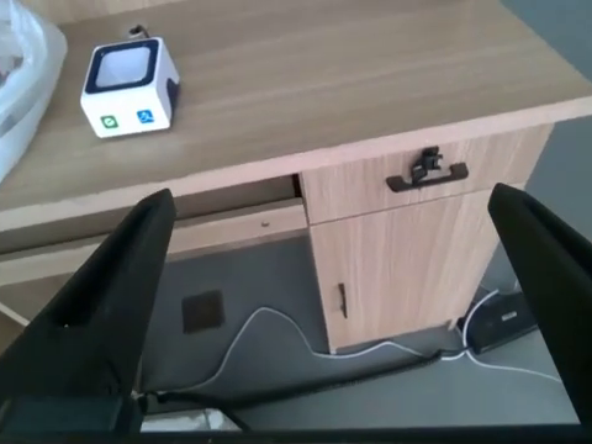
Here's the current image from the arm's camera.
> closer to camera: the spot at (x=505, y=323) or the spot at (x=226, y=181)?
The spot at (x=226, y=181)
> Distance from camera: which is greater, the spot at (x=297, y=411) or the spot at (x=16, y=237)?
The spot at (x=297, y=411)
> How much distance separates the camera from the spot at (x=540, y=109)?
0.468 m
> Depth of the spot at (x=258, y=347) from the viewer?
1.044 m
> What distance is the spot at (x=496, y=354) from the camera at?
1.016 m
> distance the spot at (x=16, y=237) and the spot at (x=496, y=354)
1.059 m
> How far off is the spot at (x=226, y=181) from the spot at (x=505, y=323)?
0.910 m
